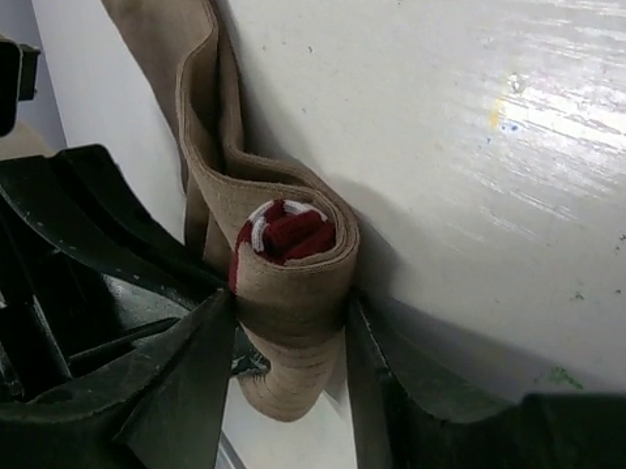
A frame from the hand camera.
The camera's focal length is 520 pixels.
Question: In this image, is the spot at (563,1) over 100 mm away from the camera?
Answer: No.

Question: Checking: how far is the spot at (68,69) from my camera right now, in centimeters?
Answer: 44.4 cm.

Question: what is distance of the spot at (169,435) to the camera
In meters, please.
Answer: 0.082 m.

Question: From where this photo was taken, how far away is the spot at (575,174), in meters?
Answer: 0.083 m.

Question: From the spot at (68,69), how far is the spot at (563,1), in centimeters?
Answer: 45.8 cm.

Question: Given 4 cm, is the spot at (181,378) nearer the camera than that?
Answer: No.

